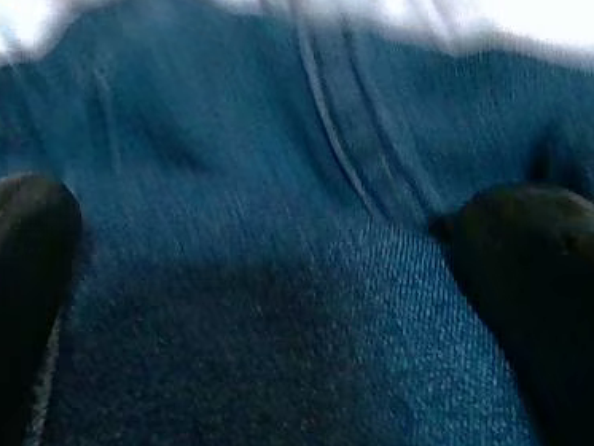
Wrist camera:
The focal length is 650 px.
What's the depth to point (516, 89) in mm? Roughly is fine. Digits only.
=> 110
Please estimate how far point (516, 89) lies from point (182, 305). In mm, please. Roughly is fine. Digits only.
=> 65
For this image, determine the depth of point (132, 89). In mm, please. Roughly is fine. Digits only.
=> 127
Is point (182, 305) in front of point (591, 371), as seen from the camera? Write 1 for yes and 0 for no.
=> 0
